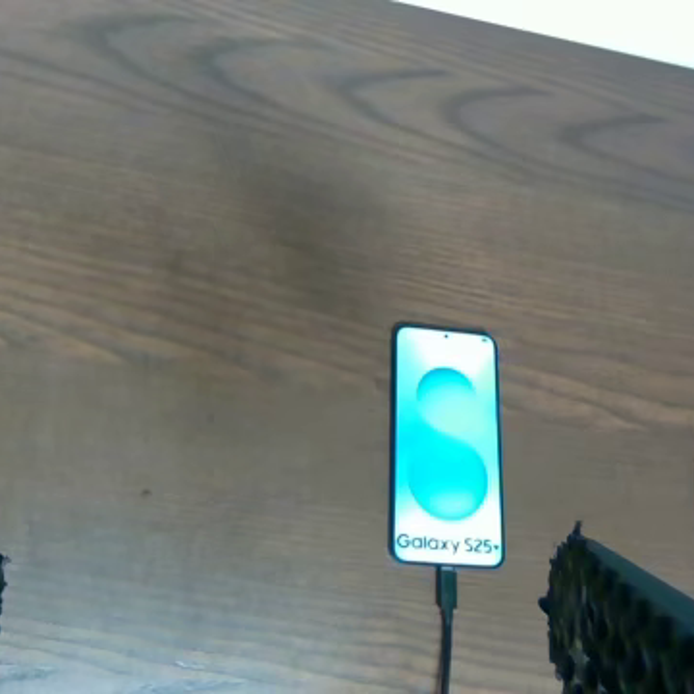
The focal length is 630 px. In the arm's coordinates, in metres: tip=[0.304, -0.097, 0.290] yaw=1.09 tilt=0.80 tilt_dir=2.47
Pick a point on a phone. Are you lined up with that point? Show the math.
Phone: pixel (450, 533)
Going straight down, the gripper lands at: (180, 562)
Offset right in the picture ≈ 0.168 m
Offset up in the picture ≈ 0.019 m
Picture right, in the arm's axes = (cos(yaw), sin(yaw)) = (cos(1.09), sin(1.09)) = (0.462, 0.887)
Picture up, in the arm's axes = (-sin(yaw), cos(yaw)) = (-0.887, 0.462)
Move = offset right × picture right + offset up × picture up = 0.168 × (0.462, 0.887) + 0.019 × (-0.887, 0.462) = (0.061, 0.158) m
New position = tip + move = (0.304, -0.097) + (0.061, 0.158) = (0.365, 0.061) m
Distance to move = √(0.061² + 0.158²) = 0.169 m
Lined up (within 0.02 m)? 0.169 ≥ 0.02, so no
